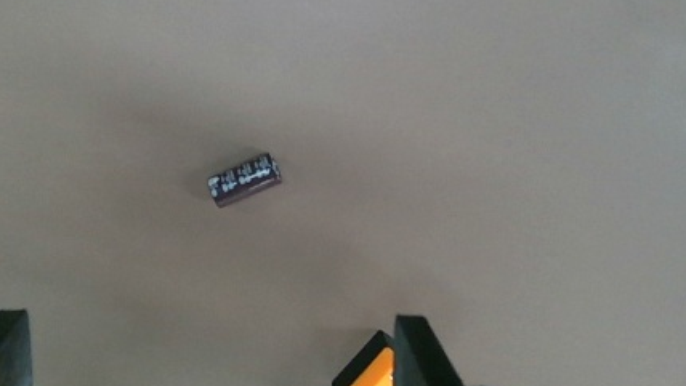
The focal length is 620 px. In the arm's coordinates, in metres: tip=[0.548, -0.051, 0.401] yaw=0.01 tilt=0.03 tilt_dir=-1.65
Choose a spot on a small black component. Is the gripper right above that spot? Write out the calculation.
Small black component: pixel (246, 180)
Spot straight below the gripper: (243, 107)
Offset right in the image ≈ 0.001 m
Offset up in the image ≈ -0.062 m
Image right, in the arm's axes = (cos(yaw), sin(yaw)) = (cos(0.01), sin(0.01)) = (1.000, 0.010)
Image up, in the arm's axes = (-sin(yaw), cos(yaw)) = (-0.010, 1.000)
Move = offset right × image right + offset up × image up = 0.001 × (1.000, 0.010) + (-0.062) × (-0.010, 1.000) = (0.002, -0.062) m
Target = tip + move = (0.548, -0.051) + (0.002, -0.062) = (0.550, -0.113) m
Distance to move = √(0.002² + (-0.062)²) = 0.062 m
Lined up (within 0.02 m)? 0.062 ≥ 0.02, so no
